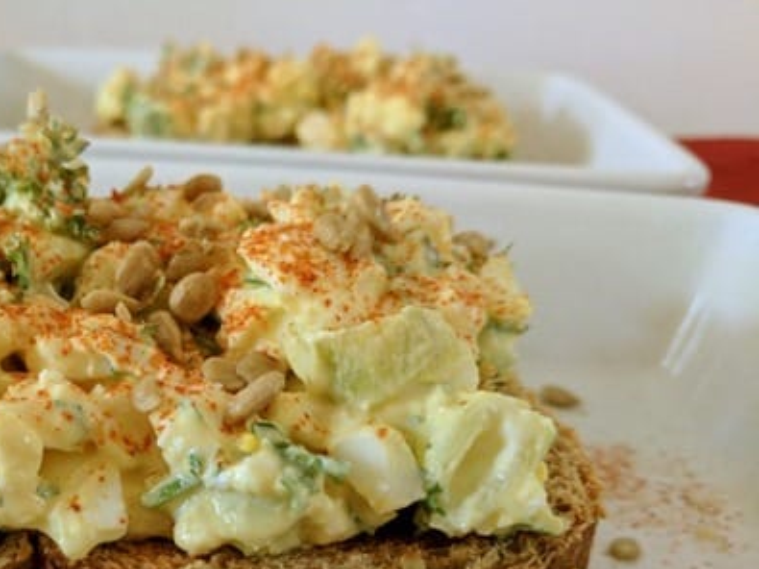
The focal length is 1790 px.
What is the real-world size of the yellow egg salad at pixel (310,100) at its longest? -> 99 millimeters
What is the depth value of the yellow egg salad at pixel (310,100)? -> 435 millimeters
